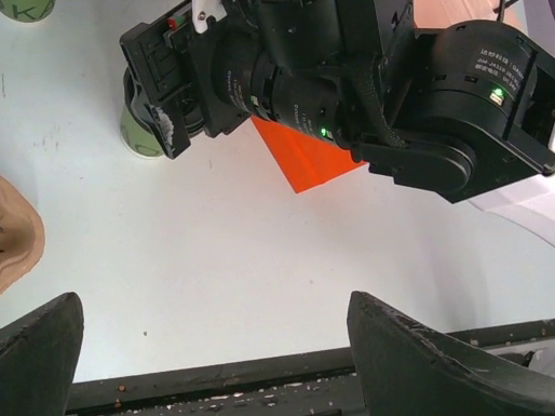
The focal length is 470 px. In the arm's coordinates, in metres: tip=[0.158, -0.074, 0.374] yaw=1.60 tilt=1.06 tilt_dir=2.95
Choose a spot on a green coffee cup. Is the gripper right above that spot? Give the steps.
Green coffee cup: at (37, 5)
Spot straight below the gripper: (93, 308)
Offset right in the picture ≈ -0.069 m
Offset up in the picture ≈ 0.302 m
Picture right, in the arm's axes = (cos(yaw), sin(yaw)) = (cos(1.60), sin(1.60)) = (-0.029, 1.000)
Picture up, in the arm's axes = (-sin(yaw), cos(yaw)) = (-1.000, -0.029)
Move = offset right × picture right + offset up × picture up = -0.069 × (-0.029, 1.000) + 0.302 × (-1.000, -0.029) = (-0.300, -0.078) m
Target = tip + move = (0.158, -0.074) + (-0.300, -0.078) = (-0.142, -0.152) m
Distance to move = √((-0.300)² + (-0.078)²) = 0.310 m
Lined up (within 0.02 m)? 0.310 ≥ 0.02, so no
